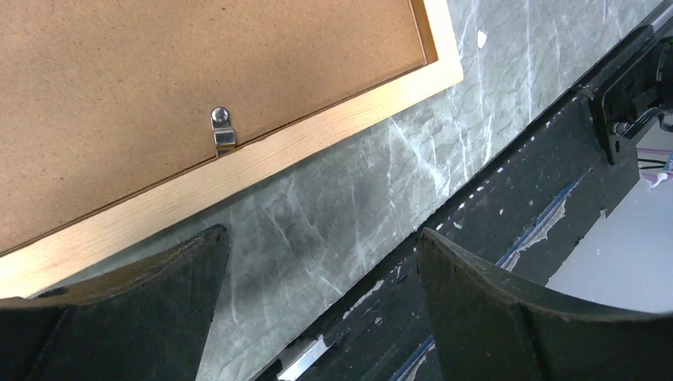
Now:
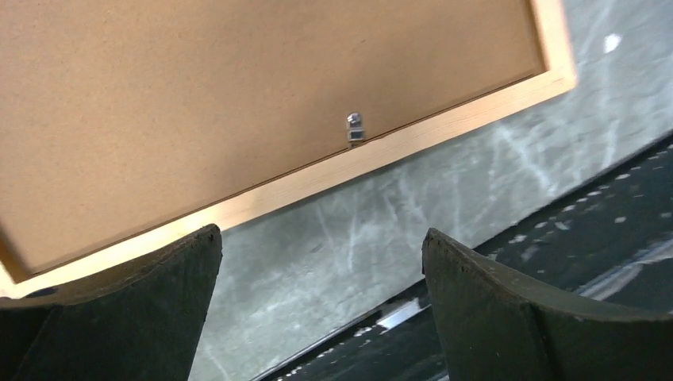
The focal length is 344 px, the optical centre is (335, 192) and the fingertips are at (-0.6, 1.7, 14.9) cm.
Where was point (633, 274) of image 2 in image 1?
[514, 262]
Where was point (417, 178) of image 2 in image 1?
[309, 189]
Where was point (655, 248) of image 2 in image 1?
[527, 235]
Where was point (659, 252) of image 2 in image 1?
[530, 238]
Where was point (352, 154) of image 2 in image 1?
[221, 165]
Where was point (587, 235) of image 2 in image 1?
[478, 230]
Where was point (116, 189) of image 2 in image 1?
out of view
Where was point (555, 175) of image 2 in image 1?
[448, 173]
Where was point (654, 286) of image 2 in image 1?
[529, 270]
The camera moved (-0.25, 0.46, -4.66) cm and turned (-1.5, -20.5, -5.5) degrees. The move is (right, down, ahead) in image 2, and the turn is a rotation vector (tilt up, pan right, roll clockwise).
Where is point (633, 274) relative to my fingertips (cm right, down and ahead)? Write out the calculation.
Match in image 1: (514, 262)
Lens distortion: small
With the camera's turn undone = (514, 262) rotated by (1.5, 20.5, 5.5) degrees = (703, 302)
Parallax in x = 703 − 633 = 70 px
Pixels from centre = 703 − 335 = 368 px
Depth = (focal length × move right − pixels from centre × move ahead) / parallax = (344 × (-0.25) − 368 × (-4.66)) / 70 = (-86 − (-1714.88)) / 70 = 1628.88 / 70 = 23.3 cm
Right of the camera ≈ 20.5 cm
Down from the camera ≈ 5.6 cm
Offset = (right, down, depth) − fingertips = (20.5, 5.6, 23.3) − (-0.6, 1.7, 14.9) = (21.1, 3.9, 8.4) cm
Between the fingers? no
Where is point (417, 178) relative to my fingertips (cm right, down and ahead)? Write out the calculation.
Match in image 1: (309, 189)
Lens distortion: small
With the camera's turn undone = (309, 189) rotated by (1.5, 20.5, 5.5) degrees = (436, 183)
Parallax in x = 436 − 417 = 19 px
Pixels from centre = 436 − 335 = 101 px
Depth = (focal length × move right − pixels from centre × move ahead) / parallax = (344 × (-0.25) − 101 × (-4.66)) / 19 = (-86 − (-470.66)) / 19 = 384.66 / 19 = 20.2 cm
Right of the camera = (x − centre x) × depth / focal length = (417 − 335) × 20.2 / 344 = 4.8 cm
Down from the camera = (y − centre y) × depth / focal length = (178 − 192) × 20.2 / 344 = -0.8 cm
Offset = (right, down, depth) − fingertips = (4.8, -0.8, 20.2) − (-0.6, 1.7, 14.9) = (5.4, -2.5, 5.3) cm
Between the fingers? no
